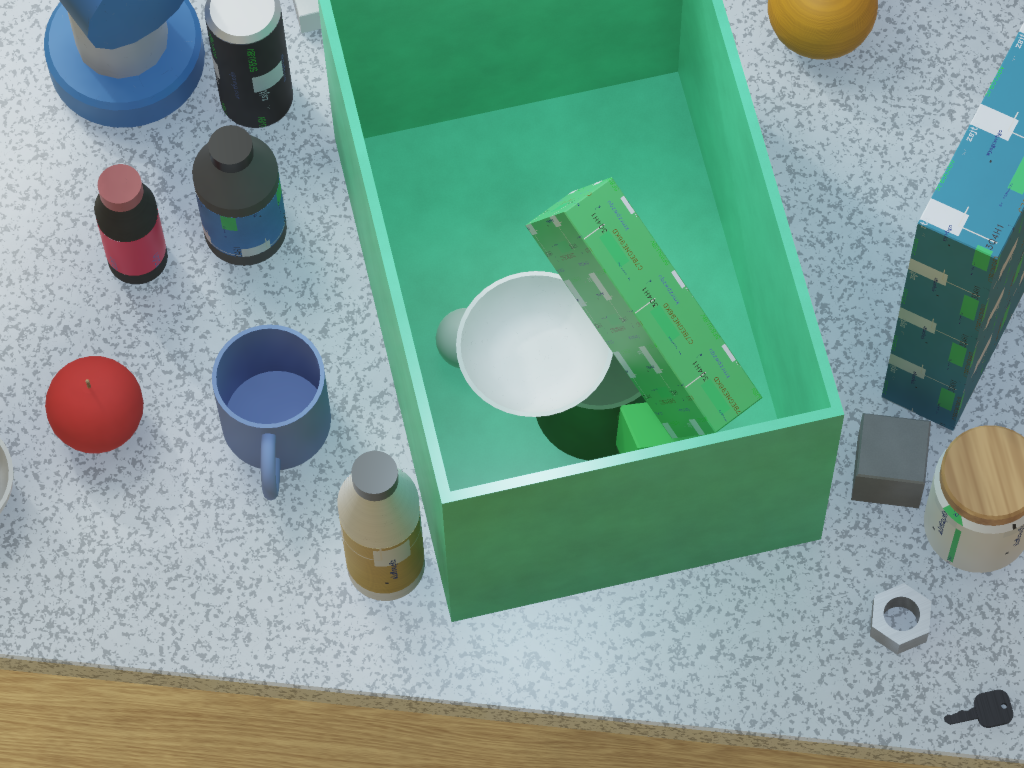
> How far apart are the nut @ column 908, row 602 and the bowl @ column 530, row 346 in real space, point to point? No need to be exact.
31 centimetres
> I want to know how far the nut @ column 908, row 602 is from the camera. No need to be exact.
245 centimetres
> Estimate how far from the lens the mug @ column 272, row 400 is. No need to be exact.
252 centimetres
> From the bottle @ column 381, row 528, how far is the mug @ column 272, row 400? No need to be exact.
21 centimetres
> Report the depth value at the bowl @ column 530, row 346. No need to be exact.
243 centimetres
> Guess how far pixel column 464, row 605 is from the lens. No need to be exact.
244 centimetres
